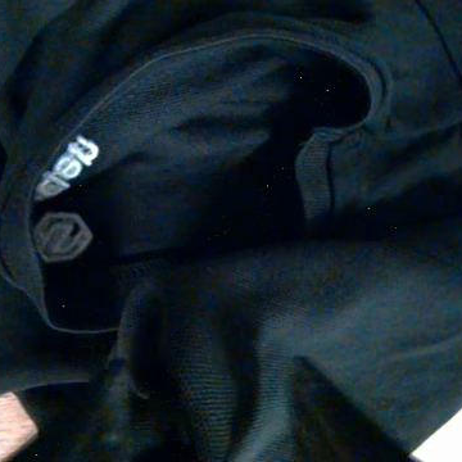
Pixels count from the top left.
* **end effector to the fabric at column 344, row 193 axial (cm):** 6.3
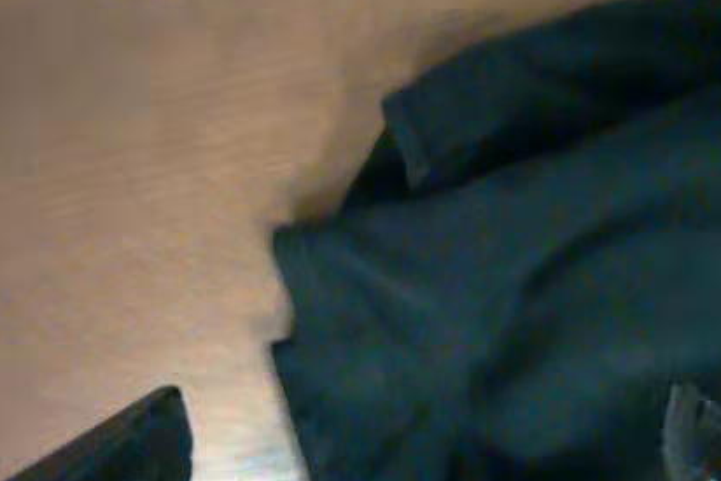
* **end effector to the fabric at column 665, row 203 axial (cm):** 13.9
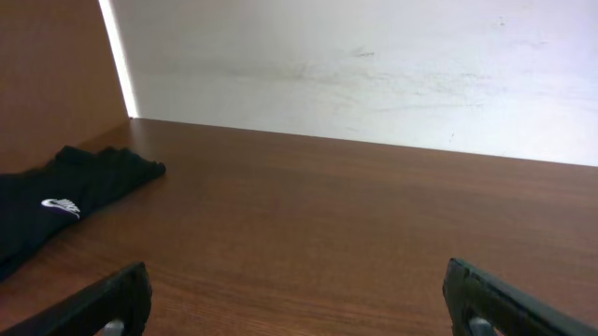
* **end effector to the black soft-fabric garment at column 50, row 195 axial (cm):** 25.4
